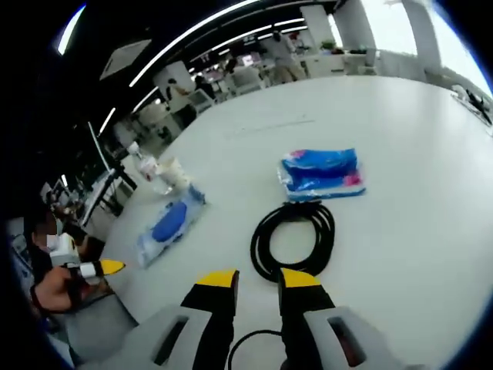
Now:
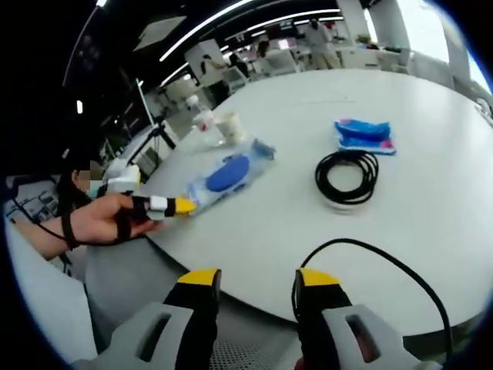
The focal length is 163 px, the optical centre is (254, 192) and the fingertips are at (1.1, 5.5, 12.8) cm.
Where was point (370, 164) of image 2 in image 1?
[326, 222]
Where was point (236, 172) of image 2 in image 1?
[175, 222]
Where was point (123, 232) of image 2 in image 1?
[75, 298]
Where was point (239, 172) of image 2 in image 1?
[177, 222]
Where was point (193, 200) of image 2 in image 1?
[142, 252]
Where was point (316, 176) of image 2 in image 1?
[253, 246]
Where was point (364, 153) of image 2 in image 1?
[319, 207]
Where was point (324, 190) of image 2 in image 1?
[265, 263]
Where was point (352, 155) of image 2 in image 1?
[303, 210]
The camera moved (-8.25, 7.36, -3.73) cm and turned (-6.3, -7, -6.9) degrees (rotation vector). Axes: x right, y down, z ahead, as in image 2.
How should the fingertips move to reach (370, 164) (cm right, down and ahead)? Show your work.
Match in image 1: (326, 222)
Lens distortion: too large to triangulate
Depth ~ 23.2 cm
Right of the camera ~ 20.7 cm
Down from the camera ~ -4.9 cm
From the fingertips = (right, down, depth) - fingertips = (20.7, -4.9, 23.2) - (1.1, 5.5, 12.8) = (19.6, -10.4, 10.4) cm
Between the fingers? no
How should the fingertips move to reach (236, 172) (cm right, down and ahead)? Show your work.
Match in image 1: (175, 222)
Lens distortion: too large to triangulate
Depth ~ 33.7 cm
Right of the camera = (x - centre x) * depth / focal length = (236 - 254) * 33.7 / 163 = -3.7 cm
Down from the camera = (y - centre y) * depth / focal length = (172 - 192) * 33.7 / 163 = -4.1 cm
From the fingertips = (right, down, depth) - fingertips = (-3.7, -4.1, 33.7) - (1.1, 5.5, 12.8) = (-4.8, -9.6, 20.9) cm
Between the fingers? no
